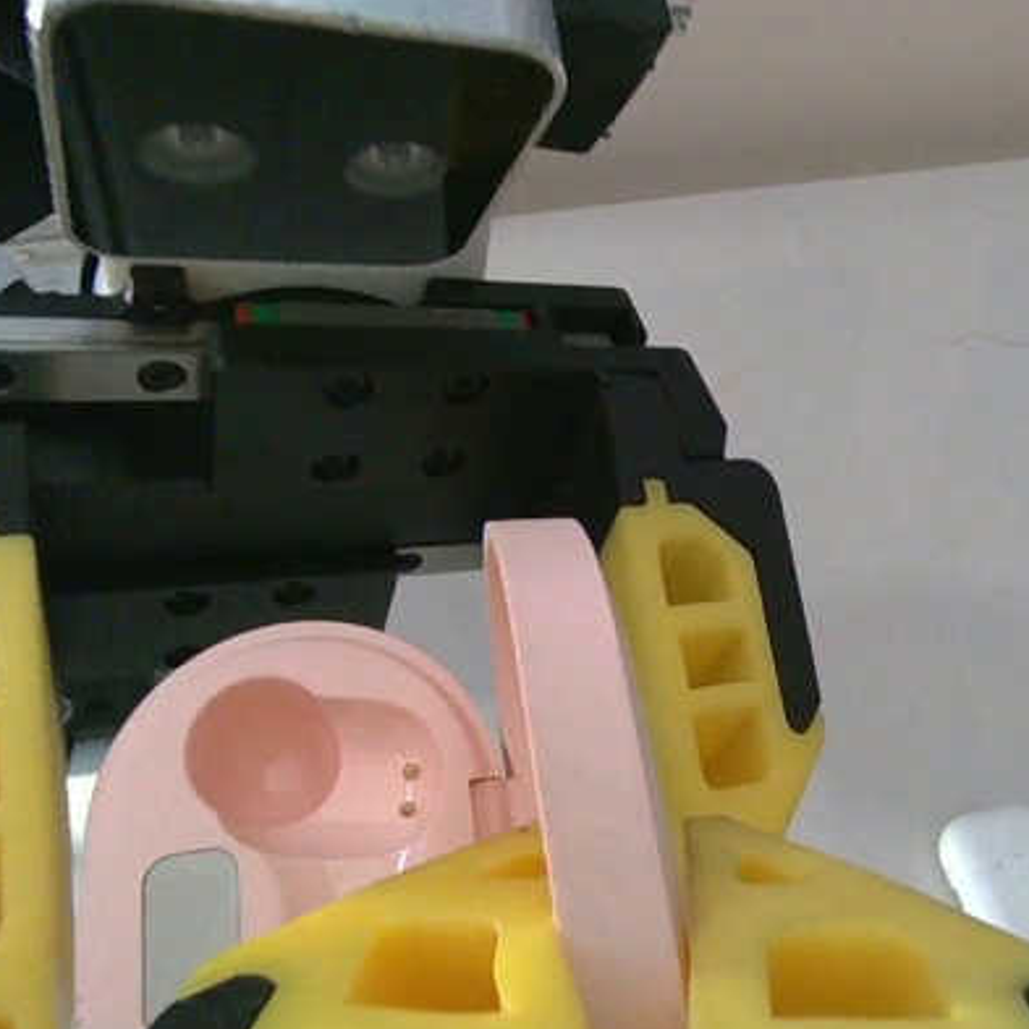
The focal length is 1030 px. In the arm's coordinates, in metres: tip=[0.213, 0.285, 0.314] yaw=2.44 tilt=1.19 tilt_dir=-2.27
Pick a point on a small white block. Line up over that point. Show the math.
Small white block: at (1006, 865)
Going straight down, the gripper lands at: (646, 866)
Offset right in the picture ≈ 0.137 m
Offset up in the picture ≈ 0.114 m
Picture right, in the arm's axes = (cos(yaw), sin(yaw)) = (cos(2.44), sin(2.44)) = (-0.764, 0.645)
Picture up, in the arm's axes = (-sin(yaw), cos(yaw)) = (-0.645, -0.764)
Move = offset right × picture right + offset up × picture up = 0.137 × (-0.764, 0.645) + 0.114 × (-0.645, -0.764) = (-0.178, 0.001) m
Goal = tip + move = (0.213, 0.285) + (-0.178, 0.001) = (0.035, 0.286) m
Length of the move = √((-0.178)² + 0.001²) = 0.178 m
Already lined up (within 0.02 m)? 0.178 ≥ 0.02, so no
